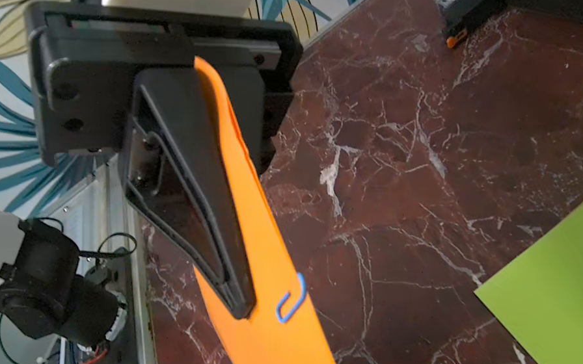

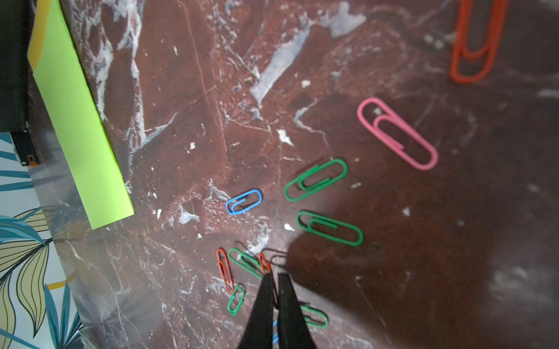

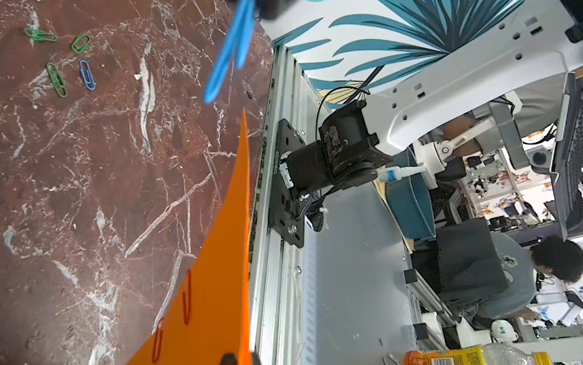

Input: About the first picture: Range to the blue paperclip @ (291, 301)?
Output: roughly 4.8 in
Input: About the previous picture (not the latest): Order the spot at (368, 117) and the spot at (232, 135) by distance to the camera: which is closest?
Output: the spot at (368, 117)
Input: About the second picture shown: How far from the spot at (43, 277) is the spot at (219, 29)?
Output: roughly 33.2 in
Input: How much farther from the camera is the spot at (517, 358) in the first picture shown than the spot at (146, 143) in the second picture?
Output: 5.2 in
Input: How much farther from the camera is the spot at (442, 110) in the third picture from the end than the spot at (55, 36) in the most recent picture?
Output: 7.2 in
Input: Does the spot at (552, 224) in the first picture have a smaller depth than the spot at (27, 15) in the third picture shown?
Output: no
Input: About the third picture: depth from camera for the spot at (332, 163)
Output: roughly 18.6 in
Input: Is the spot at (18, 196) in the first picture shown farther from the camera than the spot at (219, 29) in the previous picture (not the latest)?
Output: yes
